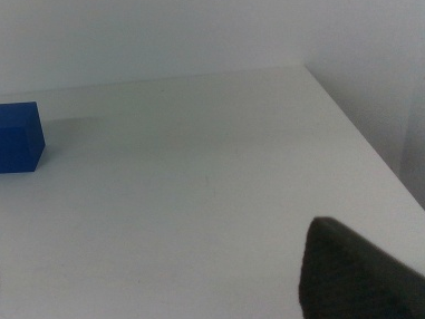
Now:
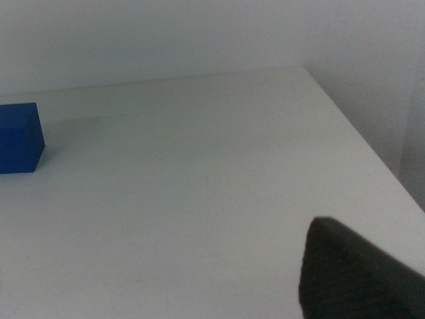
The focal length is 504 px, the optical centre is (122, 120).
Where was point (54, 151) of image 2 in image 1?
[54, 150]
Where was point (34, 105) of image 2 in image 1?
[34, 104]
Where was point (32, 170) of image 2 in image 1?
[33, 169]
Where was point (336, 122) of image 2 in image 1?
[336, 120]
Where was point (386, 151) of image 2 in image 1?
[387, 149]
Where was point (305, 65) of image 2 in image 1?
[305, 63]
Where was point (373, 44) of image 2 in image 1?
[373, 42]
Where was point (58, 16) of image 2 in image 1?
[58, 15]
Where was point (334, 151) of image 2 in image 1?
[334, 150]
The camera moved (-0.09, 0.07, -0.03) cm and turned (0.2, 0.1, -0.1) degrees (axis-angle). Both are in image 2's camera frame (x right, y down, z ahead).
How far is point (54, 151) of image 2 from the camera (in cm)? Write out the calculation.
In image 1: (54, 150)
Lens distortion: small
Corrected for the turn = (54, 150) rotated by (-0.2, -0.1, 0.1) degrees = (53, 152)
Shift in x = 53 − 54 = -1 px, too small to triangulate
Depth ≈ 52.0 cm
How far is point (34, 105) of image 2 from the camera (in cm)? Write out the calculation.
In image 1: (34, 104)
Lens distortion: small
Corrected for the turn = (34, 104) rotated by (-0.2, -0.1, 0.1) degrees = (33, 106)
Shift in x = 33 − 34 = -1 px, too small to triangulate
Depth ≈ 50.3 cm
